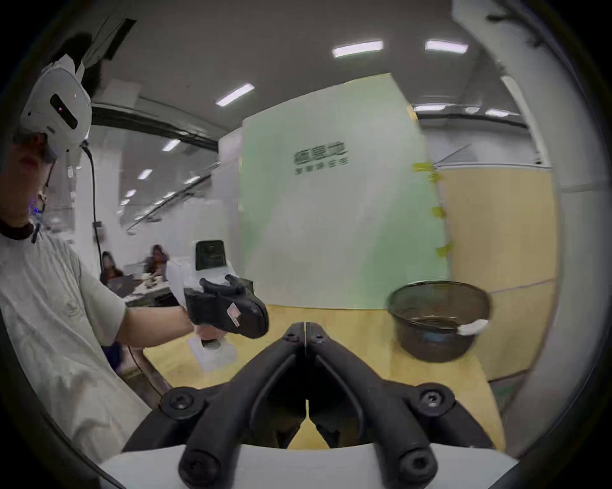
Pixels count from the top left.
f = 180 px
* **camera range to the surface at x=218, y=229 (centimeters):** 101.7
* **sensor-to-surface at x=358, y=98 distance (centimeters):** 82.7
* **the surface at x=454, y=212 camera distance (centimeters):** 65.4
